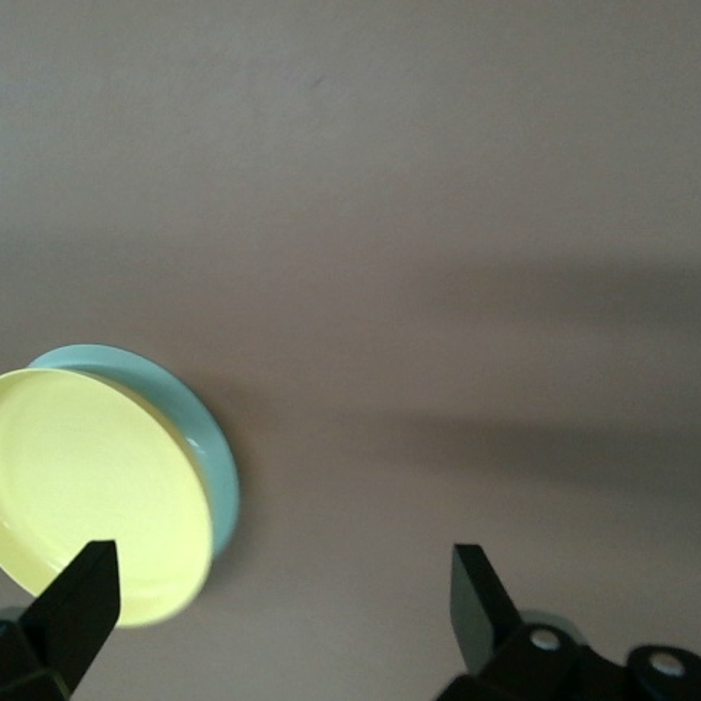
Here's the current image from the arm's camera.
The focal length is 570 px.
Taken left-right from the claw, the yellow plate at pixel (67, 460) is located 15.6cm left.
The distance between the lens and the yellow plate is 36.3cm.
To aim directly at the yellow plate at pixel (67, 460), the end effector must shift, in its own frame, down.
